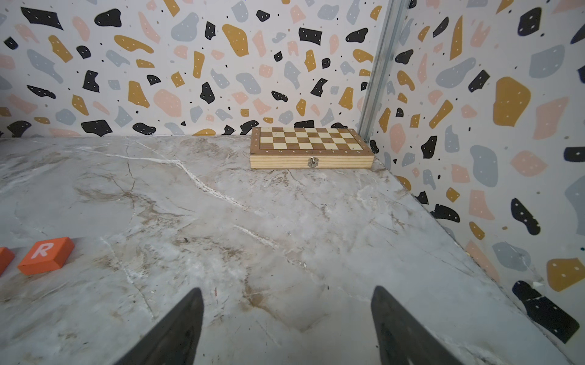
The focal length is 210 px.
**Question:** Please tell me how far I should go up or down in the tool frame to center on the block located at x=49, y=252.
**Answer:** 72 mm down.

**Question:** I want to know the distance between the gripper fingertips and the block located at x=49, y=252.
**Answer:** 280 mm.

